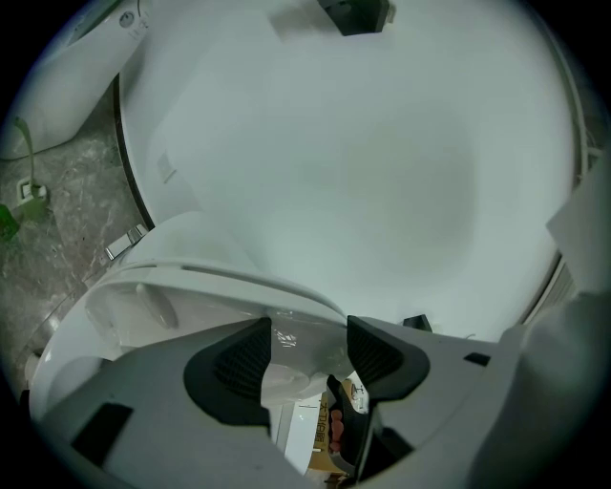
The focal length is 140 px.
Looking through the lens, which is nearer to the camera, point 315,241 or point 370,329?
point 370,329

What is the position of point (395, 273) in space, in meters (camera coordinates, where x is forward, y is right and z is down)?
(0.413, 0.280, 0.089)

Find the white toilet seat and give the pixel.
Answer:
[191, 286]

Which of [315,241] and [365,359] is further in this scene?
[315,241]

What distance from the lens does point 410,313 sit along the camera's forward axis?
489 millimetres

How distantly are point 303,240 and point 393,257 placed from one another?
271 millimetres

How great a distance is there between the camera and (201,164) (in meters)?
0.335

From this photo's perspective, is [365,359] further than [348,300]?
No

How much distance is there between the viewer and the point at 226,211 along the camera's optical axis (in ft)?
1.299

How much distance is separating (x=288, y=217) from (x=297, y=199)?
0.179 ft

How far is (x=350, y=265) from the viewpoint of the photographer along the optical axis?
0.421 meters

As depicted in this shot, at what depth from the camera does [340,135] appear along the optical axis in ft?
0.888

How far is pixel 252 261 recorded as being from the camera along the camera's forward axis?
0.470 meters

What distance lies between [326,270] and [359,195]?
0.240 meters

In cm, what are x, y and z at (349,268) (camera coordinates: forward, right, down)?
(42.7, 13.0, 7.1)

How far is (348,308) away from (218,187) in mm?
596

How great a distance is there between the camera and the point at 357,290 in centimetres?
46.4

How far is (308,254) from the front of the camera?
1.394 feet
